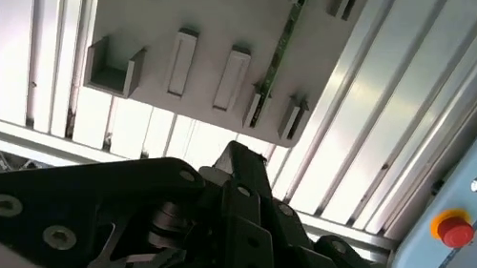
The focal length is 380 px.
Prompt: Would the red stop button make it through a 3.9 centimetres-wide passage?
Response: Yep

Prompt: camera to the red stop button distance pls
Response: About 35.1 centimetres

